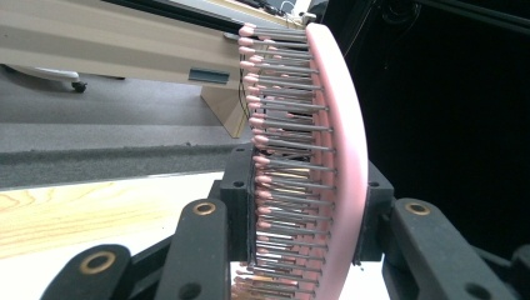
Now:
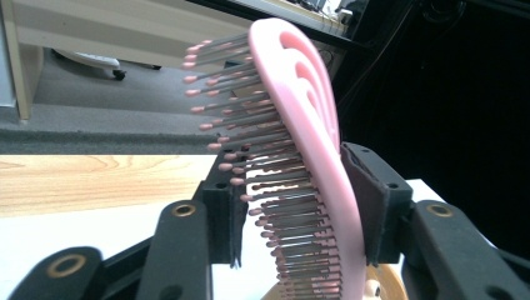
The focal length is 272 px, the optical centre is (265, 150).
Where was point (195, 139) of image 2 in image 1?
[163, 150]
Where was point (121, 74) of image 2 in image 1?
[82, 86]
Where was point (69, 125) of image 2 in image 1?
[21, 144]
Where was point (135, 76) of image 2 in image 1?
[97, 88]
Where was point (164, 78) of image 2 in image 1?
[129, 88]
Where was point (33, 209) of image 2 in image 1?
out of view
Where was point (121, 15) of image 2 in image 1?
[72, 25]
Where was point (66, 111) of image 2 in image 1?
[18, 129]
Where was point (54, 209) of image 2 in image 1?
out of view
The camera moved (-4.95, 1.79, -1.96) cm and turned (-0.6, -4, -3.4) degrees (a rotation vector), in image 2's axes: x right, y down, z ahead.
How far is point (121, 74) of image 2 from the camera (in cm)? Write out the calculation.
Same point in image 1: (82, 86)
Lens distortion: small
Without the rotation = (82, 86) rotated by (0.6, 4, 3.4) degrees = (112, 76)
Shift in x = 112 - 121 = -9 px, too small to triangulate
Depth by eye ~ 162.8 cm
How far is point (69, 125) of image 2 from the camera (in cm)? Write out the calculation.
Same point in image 1: (21, 144)
Lens distortion: small
Without the rotation = (21, 144) rotated by (0.6, 4, 3.4) degrees = (54, 128)
Shift in x = 54 - 69 = -15 px
Pixels from centre = 54 - 265 = -211 px
Depth = (focal length * move right - pixels from centre * move ahead) / shift = (272 * (-4.95) - (-211) * (-1.96)) / (-15) = (-1346.4 - 413.56) / (-15) = -1759.96 / (-15) = 117.3 cm
